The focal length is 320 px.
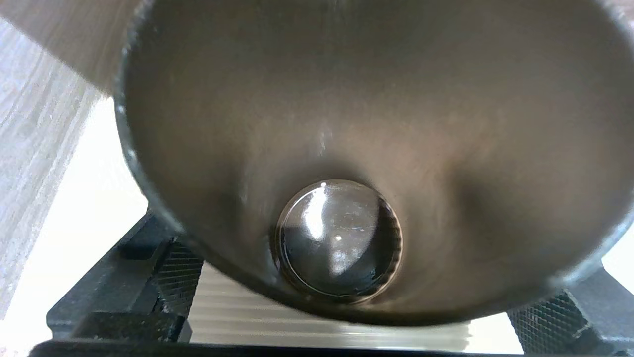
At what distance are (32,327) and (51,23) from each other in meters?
0.160

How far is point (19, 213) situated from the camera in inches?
6.11

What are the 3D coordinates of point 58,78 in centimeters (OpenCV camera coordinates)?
(-14.7, -6.1, 17.9)

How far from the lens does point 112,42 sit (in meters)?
0.225

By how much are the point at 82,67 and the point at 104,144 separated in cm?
4.9

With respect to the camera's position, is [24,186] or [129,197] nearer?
[24,186]

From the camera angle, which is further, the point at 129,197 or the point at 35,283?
the point at 129,197

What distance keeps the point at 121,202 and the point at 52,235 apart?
0.037m

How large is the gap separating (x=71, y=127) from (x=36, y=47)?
0.045 m

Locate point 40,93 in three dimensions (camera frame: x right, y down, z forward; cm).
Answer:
(-14.8, -4.9, 16.9)

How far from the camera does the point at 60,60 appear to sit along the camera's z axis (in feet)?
0.593

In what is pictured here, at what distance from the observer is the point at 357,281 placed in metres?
0.158

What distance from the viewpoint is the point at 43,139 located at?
0.170 metres

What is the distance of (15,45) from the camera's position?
15.5 cm

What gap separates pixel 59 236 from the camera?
6.73 inches

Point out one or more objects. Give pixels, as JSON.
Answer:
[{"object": "dark cup", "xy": [346, 148]}]

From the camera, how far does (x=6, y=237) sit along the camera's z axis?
0.148m
